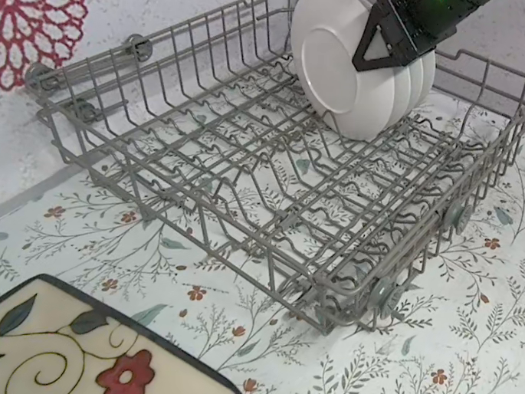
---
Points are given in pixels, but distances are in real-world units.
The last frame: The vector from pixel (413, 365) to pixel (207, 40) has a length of 54 cm.
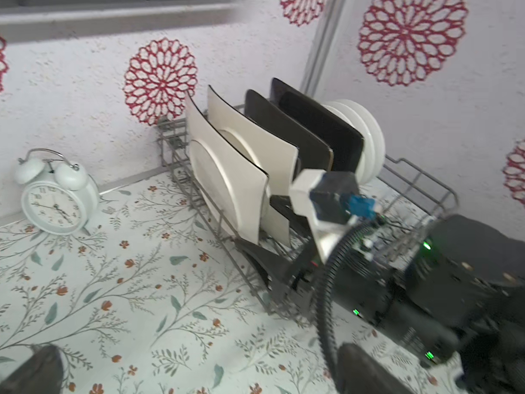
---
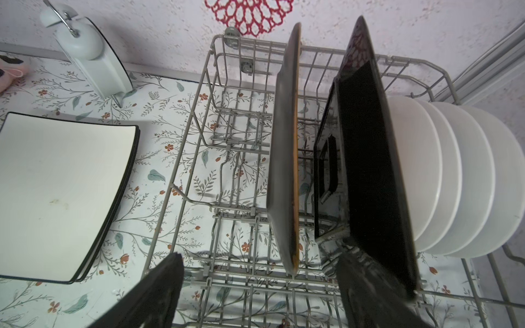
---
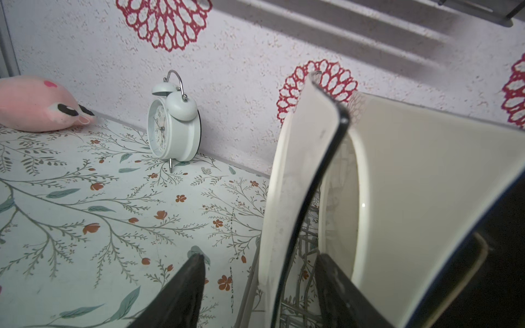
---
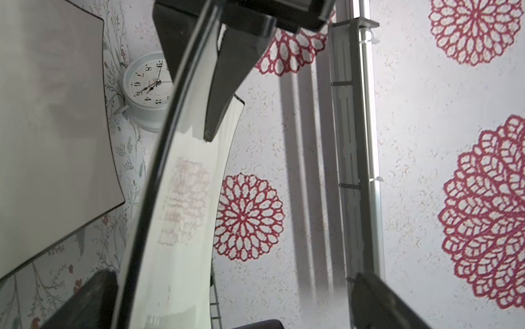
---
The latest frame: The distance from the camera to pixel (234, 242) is 61 cm.
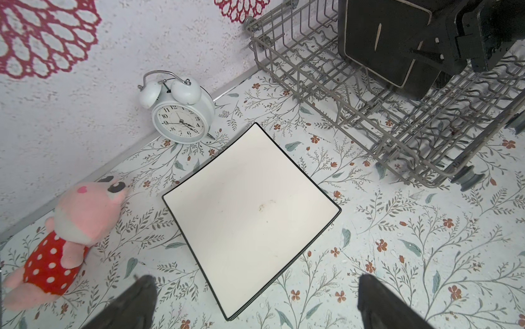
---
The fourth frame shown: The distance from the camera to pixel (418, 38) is 32 cm.
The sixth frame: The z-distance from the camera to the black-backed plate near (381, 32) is 35 cm.
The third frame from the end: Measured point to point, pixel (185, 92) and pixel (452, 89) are 54 cm apart.
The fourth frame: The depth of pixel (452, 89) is 34 cm.
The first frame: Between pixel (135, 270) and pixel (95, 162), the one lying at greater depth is pixel (95, 162).
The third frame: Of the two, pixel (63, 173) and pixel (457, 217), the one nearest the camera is pixel (457, 217).
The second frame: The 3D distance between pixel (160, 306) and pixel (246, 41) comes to 56 cm.
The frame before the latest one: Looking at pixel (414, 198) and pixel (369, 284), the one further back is pixel (414, 198).
